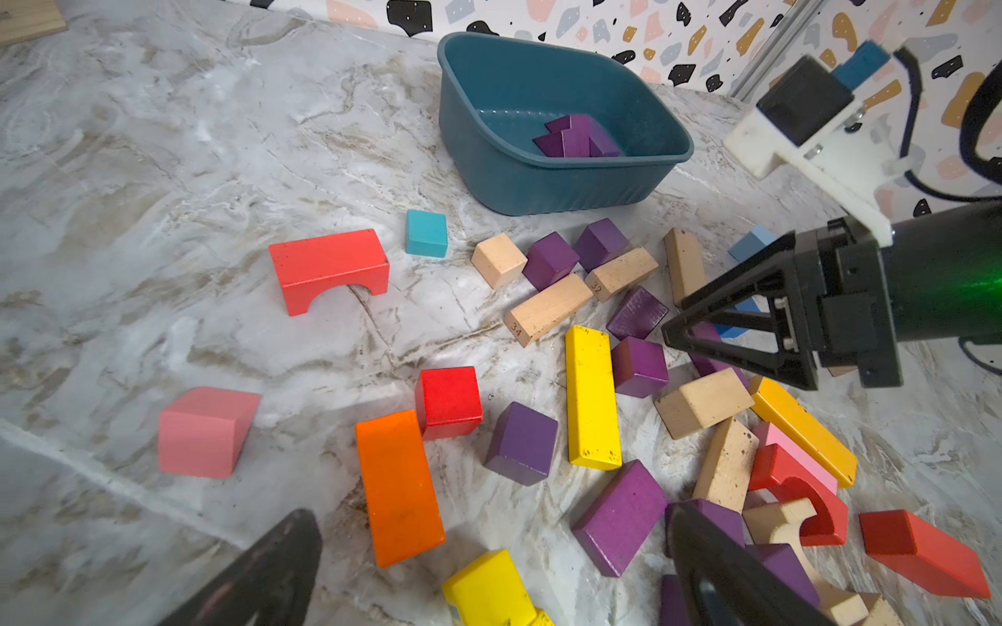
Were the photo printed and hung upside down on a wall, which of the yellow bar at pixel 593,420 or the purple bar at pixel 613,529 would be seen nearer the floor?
The yellow bar
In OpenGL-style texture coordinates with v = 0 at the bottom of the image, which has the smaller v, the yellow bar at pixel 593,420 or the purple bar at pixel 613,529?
The purple bar
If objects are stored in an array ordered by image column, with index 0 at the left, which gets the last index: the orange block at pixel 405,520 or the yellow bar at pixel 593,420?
The yellow bar
